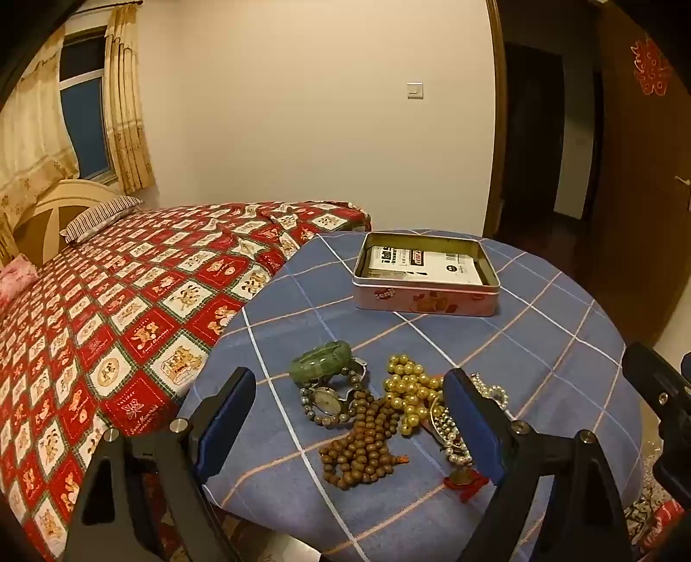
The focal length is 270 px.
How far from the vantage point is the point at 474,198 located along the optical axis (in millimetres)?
1320

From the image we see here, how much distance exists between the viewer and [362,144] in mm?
1369

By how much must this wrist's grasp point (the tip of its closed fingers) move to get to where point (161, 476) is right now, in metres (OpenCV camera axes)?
(-0.048, 0.011, -0.087)

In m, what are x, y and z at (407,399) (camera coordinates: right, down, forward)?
(0.053, 0.092, 0.225)

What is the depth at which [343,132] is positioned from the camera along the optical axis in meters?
1.359

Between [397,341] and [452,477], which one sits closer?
[452,477]

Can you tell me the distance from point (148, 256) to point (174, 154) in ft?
6.065

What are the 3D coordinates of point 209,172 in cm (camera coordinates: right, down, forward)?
(-115.6, -104.4, 182.4)

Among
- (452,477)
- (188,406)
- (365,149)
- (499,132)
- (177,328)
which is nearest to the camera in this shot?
(452,477)

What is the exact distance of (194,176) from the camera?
189.6 cm

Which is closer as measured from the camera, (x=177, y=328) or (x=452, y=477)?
(x=452, y=477)

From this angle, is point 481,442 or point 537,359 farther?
point 537,359

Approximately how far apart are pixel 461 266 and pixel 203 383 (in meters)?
0.430

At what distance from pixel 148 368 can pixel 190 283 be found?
7.53 inches

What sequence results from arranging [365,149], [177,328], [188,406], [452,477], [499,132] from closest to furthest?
1. [452,477]
2. [188,406]
3. [177,328]
4. [499,132]
5. [365,149]

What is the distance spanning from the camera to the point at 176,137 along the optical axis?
5.415 ft

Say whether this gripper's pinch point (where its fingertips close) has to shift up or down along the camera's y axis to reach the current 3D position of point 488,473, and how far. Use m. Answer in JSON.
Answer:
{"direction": "down", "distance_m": 0.018}

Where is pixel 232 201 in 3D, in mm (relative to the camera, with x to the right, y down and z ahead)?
(-934, -783, 1914)

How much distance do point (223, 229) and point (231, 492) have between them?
0.617m

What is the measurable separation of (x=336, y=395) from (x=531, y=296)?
1.118 ft

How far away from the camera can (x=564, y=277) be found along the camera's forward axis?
0.375 m

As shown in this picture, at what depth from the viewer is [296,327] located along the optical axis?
32.7 centimetres

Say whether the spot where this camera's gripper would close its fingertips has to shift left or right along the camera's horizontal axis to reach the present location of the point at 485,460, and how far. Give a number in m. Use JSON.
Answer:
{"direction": "right", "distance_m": 0.043}

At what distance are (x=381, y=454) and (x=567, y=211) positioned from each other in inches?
139.13

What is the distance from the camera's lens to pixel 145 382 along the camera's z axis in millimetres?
259

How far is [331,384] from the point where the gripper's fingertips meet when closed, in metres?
0.145

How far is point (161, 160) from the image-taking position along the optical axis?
1.629m
